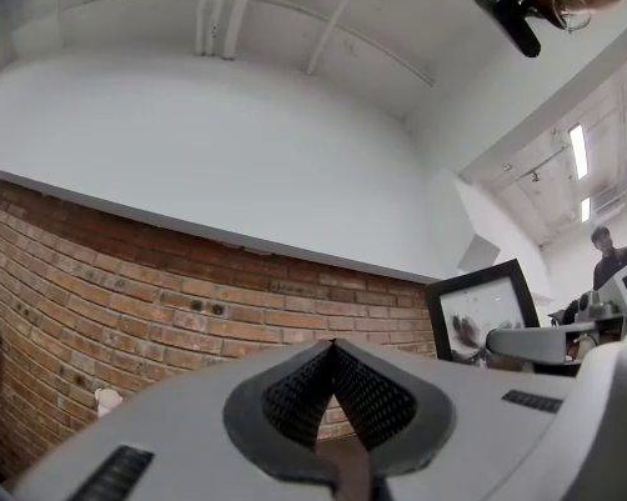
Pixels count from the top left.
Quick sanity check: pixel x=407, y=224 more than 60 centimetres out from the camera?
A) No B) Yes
B
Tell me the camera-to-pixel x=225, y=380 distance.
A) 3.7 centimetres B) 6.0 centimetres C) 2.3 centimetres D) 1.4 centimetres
B
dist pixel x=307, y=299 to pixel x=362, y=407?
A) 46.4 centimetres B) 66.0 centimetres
B
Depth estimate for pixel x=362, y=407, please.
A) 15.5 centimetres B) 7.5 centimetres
B
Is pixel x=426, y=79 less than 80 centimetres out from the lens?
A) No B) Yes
A
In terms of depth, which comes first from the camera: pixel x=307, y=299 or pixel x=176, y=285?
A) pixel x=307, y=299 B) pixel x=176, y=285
B
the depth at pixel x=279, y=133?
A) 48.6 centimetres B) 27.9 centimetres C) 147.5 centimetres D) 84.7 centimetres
D
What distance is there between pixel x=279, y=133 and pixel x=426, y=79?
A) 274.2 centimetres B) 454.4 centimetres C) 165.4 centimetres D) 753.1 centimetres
C
